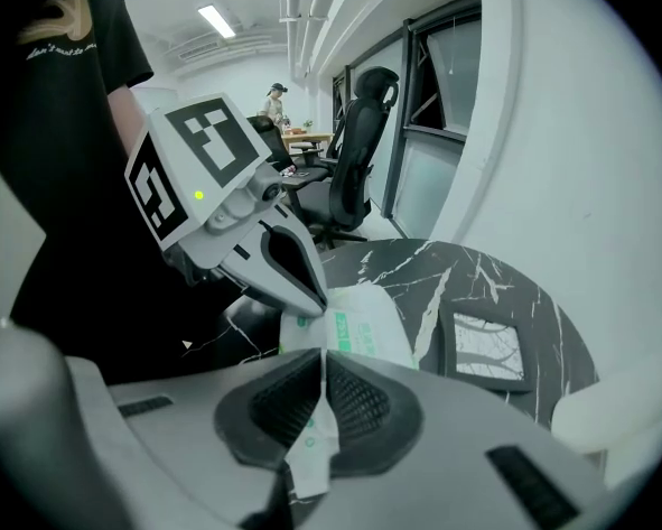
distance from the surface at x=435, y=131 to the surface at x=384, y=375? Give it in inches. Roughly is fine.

about 49 inches

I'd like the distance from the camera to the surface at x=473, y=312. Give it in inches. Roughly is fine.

about 8 inches

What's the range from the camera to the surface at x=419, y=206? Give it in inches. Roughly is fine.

about 46 inches

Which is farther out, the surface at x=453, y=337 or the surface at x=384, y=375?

the surface at x=453, y=337

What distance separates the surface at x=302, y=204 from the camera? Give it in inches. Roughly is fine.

about 39 inches

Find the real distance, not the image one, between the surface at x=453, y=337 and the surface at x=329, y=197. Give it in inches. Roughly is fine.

about 32 inches

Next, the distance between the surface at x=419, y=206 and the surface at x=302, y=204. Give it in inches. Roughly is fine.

about 34 inches

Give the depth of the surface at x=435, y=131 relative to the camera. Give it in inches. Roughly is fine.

about 30 inches

